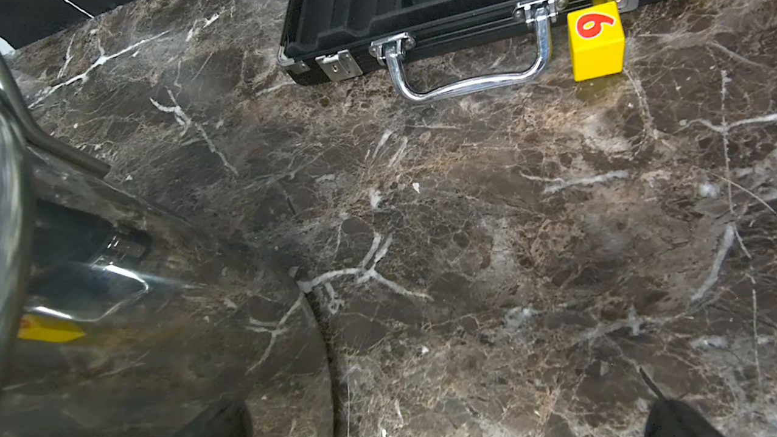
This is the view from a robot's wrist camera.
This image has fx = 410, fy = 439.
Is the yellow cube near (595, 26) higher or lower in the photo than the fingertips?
In the photo, the yellow cube near (595, 26) appears higher than the fingertips.
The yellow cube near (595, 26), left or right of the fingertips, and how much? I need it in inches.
Looks like 3.3 inches right.
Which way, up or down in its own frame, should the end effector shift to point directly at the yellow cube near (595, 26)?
Move the gripper up.
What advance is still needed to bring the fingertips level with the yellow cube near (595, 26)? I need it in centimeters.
18.1 centimeters.
